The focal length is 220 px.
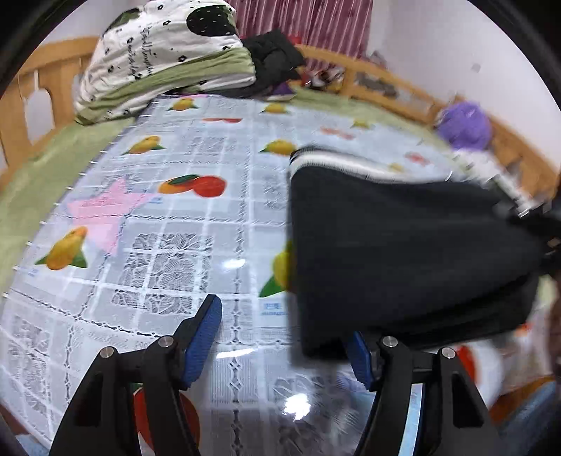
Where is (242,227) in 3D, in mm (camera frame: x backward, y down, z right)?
(-199, -15, -32)

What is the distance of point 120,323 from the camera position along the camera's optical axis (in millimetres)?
117

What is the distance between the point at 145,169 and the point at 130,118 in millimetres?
406

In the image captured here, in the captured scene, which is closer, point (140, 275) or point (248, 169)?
point (140, 275)

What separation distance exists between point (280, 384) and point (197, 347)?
0.215 feet

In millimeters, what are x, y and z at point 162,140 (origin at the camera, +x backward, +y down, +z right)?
(-317, -187, -205)

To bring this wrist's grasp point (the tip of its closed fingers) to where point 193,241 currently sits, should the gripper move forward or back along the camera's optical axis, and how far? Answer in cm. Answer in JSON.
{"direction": "forward", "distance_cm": 4.8}

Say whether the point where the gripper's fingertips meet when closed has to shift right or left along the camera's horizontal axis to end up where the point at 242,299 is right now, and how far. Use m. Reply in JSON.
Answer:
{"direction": "left", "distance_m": 0.025}

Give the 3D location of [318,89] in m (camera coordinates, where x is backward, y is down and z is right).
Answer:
(-1.491, -1.337, 0.361)

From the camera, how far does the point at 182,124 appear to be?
1.201 feet

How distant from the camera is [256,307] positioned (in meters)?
0.147

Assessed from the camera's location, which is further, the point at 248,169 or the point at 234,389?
the point at 248,169

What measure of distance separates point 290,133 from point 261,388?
16.27 inches

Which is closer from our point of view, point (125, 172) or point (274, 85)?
point (125, 172)

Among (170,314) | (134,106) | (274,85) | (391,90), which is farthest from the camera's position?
(391,90)

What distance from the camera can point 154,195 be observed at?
215 millimetres

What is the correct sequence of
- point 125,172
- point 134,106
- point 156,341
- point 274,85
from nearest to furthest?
point 156,341 → point 125,172 → point 134,106 → point 274,85

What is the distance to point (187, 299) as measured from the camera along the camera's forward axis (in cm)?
14.3

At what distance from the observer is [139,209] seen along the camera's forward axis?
0.196m

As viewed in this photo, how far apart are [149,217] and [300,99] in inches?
30.54

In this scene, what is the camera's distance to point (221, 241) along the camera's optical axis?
0.184 metres

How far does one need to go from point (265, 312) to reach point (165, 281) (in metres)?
0.080

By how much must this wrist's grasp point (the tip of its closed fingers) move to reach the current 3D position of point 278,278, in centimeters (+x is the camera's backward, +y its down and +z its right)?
(-3.7, -0.8, 0.2)

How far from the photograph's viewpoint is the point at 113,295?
12.9 centimetres

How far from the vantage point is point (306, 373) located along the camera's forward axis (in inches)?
4.71

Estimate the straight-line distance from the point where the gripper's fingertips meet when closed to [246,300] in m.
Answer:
0.030

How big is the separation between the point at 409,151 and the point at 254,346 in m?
0.608
